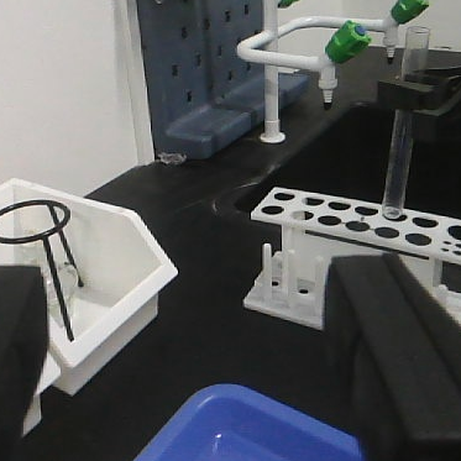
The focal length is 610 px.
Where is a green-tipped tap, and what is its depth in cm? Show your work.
Location: (351, 38)
Edges: (331, 59), (362, 27)
Size in the image = √((362 - 331)² + (59 - 27)²) = 45 px
Physical size ≈ 5.6 cm
Depth = focal length · physical size / size in the image = 610 · 5.6 / 45 = 75.9 cm
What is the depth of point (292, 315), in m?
0.63
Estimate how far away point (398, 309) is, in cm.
10.7
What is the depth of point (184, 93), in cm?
105.6
